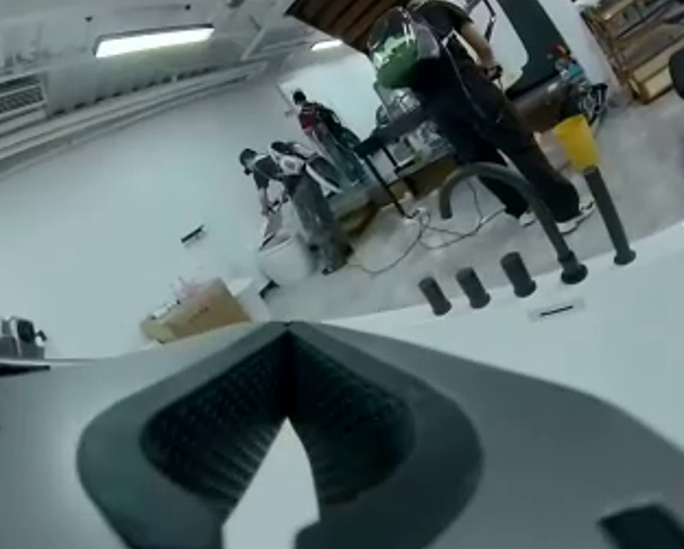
Q1. Of the two, pixel x=556, y=283 and pixel x=147, y=272, which one is farther back? Answer in a sentence.
A1. Pixel x=147, y=272, it's more distant.

Q2. Taking 5.8 feet as the threshold, is pixel x=442, y=158 beyond it from the camera? True or false?
A2. true

Q3. Compute the depth of pixel x=16, y=265 in camera coordinates. I need it in feet. Answer in a sentence.
A3. I'd say 6.1 feet.

Q4. Estimate the distance from the camera to pixel x=123, y=117. I need it in feet. Tell me briefly.
A4. Depth: 8.0 feet.

Q5. Which of these is closer to the viewer: pixel x=88, y=180 or pixel x=22, y=136? Answer in a sentence.
A5. That's pixel x=22, y=136.

Q6. Any idea how far pixel x=16, y=265 is from pixel x=123, y=117? I need it in feet. Answer in a sentence.
A6. The distance is about 5.4 feet.

